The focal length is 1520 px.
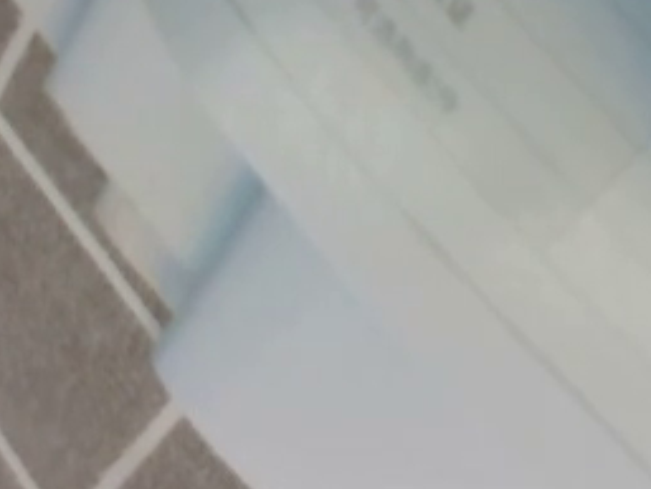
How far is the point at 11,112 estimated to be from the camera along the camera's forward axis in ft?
0.668

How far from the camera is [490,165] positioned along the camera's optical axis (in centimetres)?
13.1

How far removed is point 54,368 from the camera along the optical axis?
21.2cm

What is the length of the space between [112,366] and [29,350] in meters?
0.016

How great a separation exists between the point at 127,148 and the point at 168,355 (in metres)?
0.025

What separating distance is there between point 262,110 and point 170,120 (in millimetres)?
33

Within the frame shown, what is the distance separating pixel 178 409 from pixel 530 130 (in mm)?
86

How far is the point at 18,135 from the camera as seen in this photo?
204 mm

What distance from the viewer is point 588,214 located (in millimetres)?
126

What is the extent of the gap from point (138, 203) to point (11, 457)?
0.055 m

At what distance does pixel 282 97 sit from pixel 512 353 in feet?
0.105

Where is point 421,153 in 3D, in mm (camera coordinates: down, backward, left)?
(-8, -135, -9)

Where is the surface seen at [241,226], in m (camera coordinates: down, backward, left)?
(-0.002, -0.167, 0.009)

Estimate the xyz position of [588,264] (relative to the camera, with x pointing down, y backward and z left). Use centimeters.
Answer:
(0.2, -12.8, -2.2)

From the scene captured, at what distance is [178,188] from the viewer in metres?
0.177

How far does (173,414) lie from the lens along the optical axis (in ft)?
0.654

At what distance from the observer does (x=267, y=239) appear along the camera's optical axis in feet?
0.533

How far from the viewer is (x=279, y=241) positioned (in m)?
0.161
